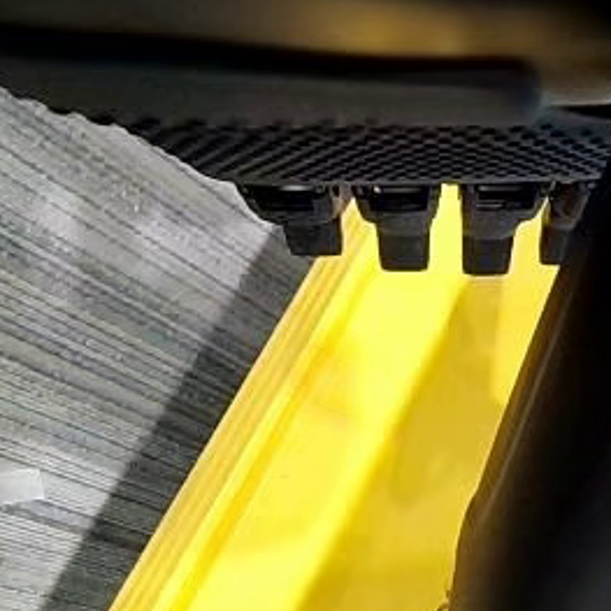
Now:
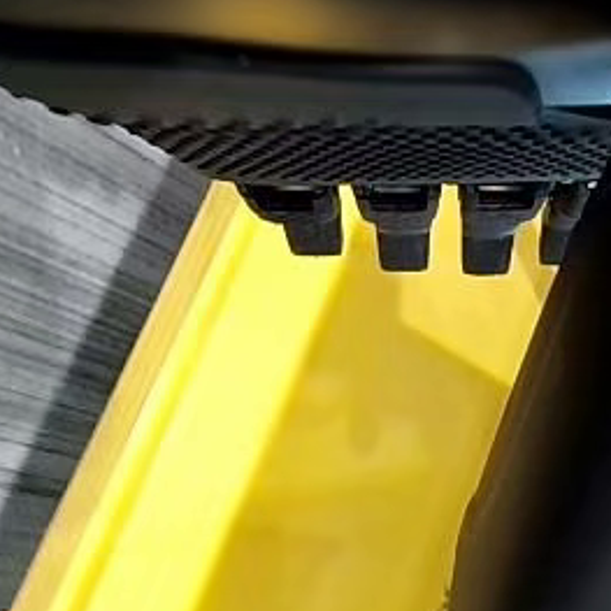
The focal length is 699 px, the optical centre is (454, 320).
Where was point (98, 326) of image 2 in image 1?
[190, 379]
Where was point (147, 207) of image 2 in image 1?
[250, 268]
